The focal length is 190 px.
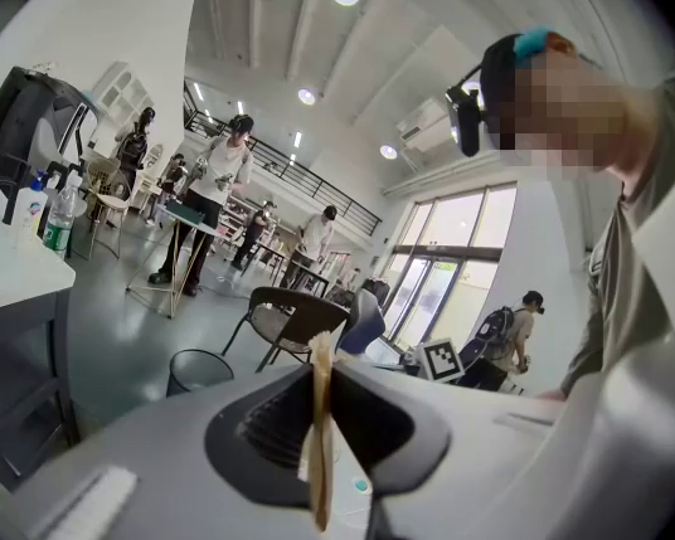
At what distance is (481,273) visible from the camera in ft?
9.968

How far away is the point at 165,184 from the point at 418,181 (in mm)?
5751

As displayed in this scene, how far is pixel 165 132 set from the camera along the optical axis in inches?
79.65

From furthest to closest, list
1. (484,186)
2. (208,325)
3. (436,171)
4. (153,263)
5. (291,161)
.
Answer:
(291,161) → (436,171) → (484,186) → (153,263) → (208,325)

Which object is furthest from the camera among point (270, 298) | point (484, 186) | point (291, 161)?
point (291, 161)

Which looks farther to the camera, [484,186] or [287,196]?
[287,196]

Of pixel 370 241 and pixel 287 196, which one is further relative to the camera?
pixel 370 241

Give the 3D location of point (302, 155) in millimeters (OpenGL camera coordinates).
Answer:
(-957, 3394, -5070)

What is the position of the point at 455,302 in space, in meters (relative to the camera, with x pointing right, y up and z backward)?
(2.207, -0.594, -3.284)

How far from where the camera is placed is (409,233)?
5237 millimetres

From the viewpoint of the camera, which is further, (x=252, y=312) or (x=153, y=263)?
(x=153, y=263)

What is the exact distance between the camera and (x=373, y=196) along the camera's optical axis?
5701mm

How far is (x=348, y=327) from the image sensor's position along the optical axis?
38.36 inches

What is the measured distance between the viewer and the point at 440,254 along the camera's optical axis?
398.0 centimetres

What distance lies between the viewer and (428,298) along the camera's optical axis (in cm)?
385.2

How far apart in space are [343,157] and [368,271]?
3.426m

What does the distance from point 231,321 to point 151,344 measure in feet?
2.502

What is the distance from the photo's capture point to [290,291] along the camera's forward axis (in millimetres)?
760

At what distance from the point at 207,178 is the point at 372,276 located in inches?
181.35

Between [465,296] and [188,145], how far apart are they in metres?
7.112

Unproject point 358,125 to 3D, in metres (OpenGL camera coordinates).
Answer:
(0.680, 4.171, -4.770)

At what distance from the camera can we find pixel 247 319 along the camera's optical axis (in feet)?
3.134

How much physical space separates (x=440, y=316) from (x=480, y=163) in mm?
3199
